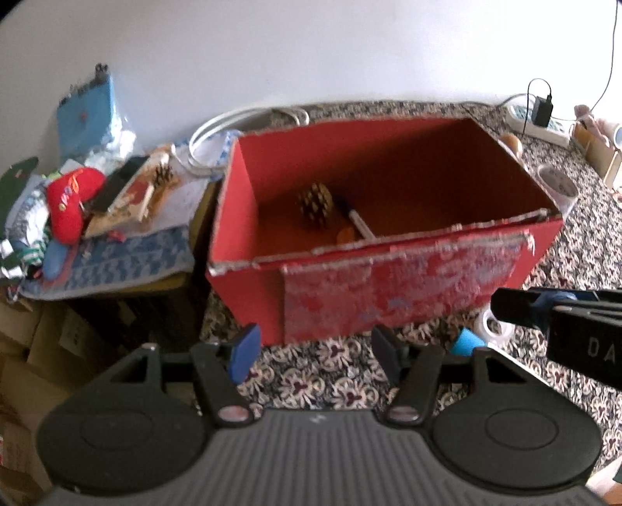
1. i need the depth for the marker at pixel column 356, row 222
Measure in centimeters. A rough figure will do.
~35 cm
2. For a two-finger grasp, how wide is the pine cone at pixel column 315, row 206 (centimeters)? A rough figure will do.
~4 cm
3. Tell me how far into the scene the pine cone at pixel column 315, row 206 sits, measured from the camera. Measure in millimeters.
~326 mm
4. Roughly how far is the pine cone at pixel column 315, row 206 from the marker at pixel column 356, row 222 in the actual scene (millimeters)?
~55 mm
